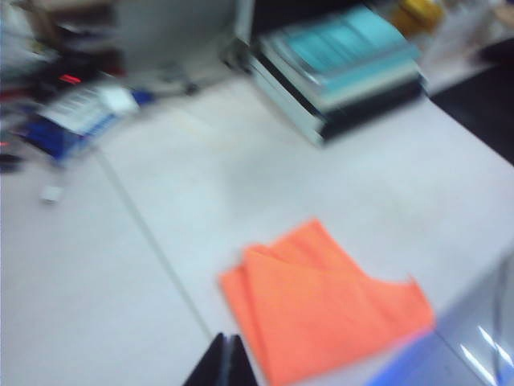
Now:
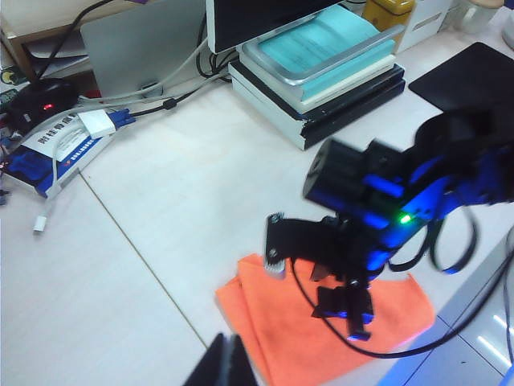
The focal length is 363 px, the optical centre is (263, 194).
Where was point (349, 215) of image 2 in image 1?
moved
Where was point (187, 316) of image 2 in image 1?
[189, 297]
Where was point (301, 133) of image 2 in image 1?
[319, 132]
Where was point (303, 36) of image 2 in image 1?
[330, 35]
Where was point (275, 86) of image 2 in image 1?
[296, 82]
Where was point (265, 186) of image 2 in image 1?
[277, 179]
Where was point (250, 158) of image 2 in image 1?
[265, 150]
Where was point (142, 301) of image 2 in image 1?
[147, 278]
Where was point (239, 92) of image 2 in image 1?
[260, 84]
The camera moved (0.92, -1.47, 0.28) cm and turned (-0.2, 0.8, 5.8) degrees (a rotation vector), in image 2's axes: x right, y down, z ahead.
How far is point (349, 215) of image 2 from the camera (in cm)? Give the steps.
Match in image 1: it moved, so can't triangulate
Depth by eye ≈ 32.6 cm
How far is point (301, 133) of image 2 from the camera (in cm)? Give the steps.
Match in image 1: (319, 132)
Lens distortion: small
With the camera's turn undone = (319, 132) rotated by (0.2, -0.8, -5.8) degrees = (307, 126)
Shift in y = 126 − 133 = -7 px, too small to triangulate
Depth by eye ≈ 62.9 cm
